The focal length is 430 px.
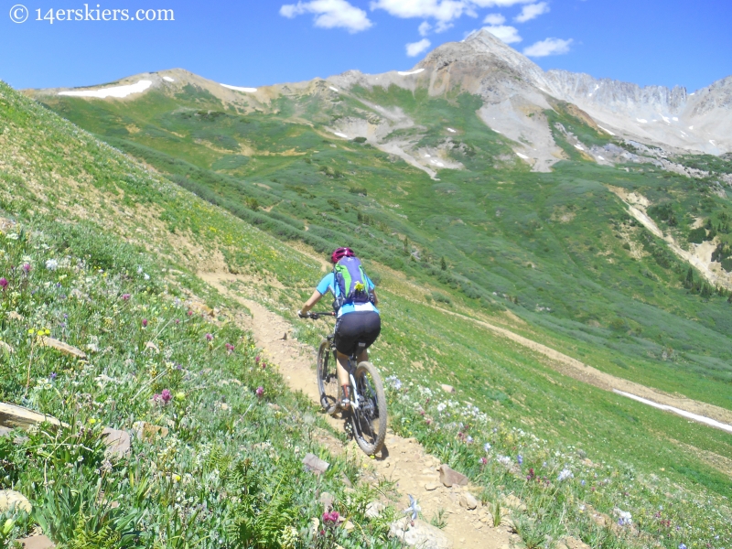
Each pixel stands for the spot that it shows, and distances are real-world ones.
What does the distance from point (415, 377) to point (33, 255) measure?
11.7 meters

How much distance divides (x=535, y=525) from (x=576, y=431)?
17.8 m

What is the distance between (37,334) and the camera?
14.6ft

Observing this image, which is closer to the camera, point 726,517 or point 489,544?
point 489,544

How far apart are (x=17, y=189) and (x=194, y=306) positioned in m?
7.34

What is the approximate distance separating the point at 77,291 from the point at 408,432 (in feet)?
18.5

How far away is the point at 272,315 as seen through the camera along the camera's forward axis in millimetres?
13859

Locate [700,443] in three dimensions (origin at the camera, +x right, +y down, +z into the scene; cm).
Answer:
(2135, 1078, 2769)

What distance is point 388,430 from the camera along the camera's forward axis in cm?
760

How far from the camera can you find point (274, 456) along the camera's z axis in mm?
4496

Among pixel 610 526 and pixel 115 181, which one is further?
pixel 115 181

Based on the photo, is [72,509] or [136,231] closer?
[72,509]

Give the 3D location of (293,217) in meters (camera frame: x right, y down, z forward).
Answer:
(-9.24, -7.26, 55.06)

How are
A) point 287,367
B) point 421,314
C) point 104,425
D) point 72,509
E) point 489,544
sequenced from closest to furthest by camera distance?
1. point 72,509
2. point 104,425
3. point 489,544
4. point 287,367
5. point 421,314

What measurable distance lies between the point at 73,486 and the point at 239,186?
192ft

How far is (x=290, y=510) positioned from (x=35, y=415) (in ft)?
6.75

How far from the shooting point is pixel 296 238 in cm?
4300

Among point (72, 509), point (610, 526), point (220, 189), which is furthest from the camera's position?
point (220, 189)

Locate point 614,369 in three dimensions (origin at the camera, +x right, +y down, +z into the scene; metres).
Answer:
(24.88, 9.49, 43.44)

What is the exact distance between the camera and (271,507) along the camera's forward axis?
3.06 metres

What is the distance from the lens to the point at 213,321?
9.53m

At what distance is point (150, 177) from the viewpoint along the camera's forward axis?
76.1 ft

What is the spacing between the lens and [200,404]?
520 cm
